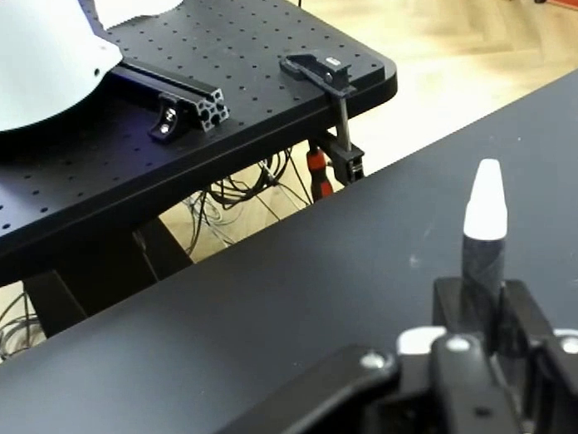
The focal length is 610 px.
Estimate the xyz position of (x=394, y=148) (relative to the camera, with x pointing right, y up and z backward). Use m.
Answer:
(0.332, 0.215, -1.894)

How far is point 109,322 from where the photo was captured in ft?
1.674

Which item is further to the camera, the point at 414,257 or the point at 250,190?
the point at 250,190

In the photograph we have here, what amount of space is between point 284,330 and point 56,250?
21.1 cm

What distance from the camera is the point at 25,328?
139.1 cm

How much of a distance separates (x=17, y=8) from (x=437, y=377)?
53.9cm

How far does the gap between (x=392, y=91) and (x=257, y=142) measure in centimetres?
16.0

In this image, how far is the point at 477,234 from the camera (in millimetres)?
151

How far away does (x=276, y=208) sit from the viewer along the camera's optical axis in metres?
1.710

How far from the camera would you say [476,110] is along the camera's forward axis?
1.974 m

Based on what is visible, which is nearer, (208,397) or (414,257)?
(208,397)

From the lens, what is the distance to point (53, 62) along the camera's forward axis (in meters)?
0.577

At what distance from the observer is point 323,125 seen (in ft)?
2.003

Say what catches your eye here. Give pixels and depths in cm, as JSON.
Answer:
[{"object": "slim pen", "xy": [486, 224], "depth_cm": 15.2}]

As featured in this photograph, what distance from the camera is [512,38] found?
2.290 m

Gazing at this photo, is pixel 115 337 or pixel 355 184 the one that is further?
pixel 355 184

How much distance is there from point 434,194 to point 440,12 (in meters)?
2.236

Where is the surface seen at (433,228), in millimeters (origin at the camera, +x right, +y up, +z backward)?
(125, -10, -517)
